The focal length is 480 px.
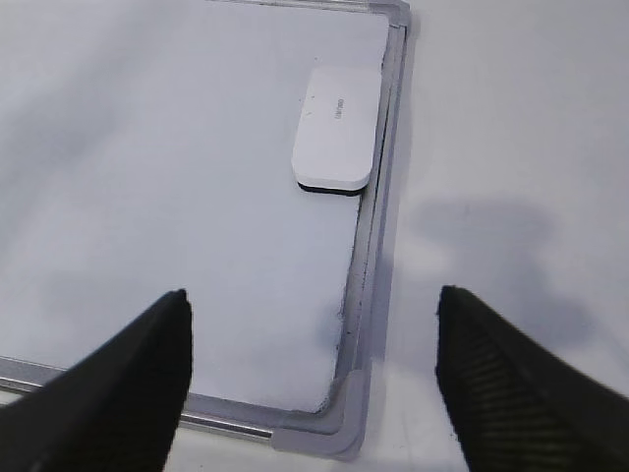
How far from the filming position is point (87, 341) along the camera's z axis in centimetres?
31.9

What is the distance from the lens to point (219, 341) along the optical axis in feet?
1.032

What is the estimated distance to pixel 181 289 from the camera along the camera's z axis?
0.333m

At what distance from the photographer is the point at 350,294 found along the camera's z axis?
329 millimetres

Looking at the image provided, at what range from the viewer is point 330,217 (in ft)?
1.202

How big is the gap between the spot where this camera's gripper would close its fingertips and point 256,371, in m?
0.198

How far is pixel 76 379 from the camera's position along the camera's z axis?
8.0 centimetres

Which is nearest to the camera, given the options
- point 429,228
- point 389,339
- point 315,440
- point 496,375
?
point 496,375

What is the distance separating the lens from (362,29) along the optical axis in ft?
1.649

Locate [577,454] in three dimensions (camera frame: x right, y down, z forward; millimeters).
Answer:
(33, 30, 62)

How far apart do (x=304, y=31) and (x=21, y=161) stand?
0.292m

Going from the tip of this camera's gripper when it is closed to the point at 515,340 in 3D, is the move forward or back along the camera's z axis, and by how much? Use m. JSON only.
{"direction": "back", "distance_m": 0.030}

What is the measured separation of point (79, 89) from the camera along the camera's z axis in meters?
0.460

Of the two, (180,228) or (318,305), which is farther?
(180,228)

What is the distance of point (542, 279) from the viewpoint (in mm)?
338

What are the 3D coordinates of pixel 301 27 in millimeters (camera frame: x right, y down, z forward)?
(-16, -200, 506)

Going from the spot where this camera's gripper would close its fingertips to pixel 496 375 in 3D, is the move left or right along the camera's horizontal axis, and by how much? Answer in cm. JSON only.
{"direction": "right", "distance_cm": 3.4}

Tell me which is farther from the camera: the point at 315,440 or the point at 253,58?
the point at 253,58

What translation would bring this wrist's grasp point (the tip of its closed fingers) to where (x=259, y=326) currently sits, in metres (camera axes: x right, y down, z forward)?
(-0.036, 0.046, 0.198)

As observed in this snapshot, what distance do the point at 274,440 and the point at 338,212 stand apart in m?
0.165

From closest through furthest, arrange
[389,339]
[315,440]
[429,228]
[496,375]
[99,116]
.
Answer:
[496,375] → [315,440] → [389,339] → [429,228] → [99,116]

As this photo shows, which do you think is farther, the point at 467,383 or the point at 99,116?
the point at 99,116

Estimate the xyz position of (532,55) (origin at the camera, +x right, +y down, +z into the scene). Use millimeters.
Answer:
(210, -158, 474)

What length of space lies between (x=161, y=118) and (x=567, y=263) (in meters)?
0.351

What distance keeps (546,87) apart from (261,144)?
0.268m

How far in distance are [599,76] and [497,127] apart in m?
0.124
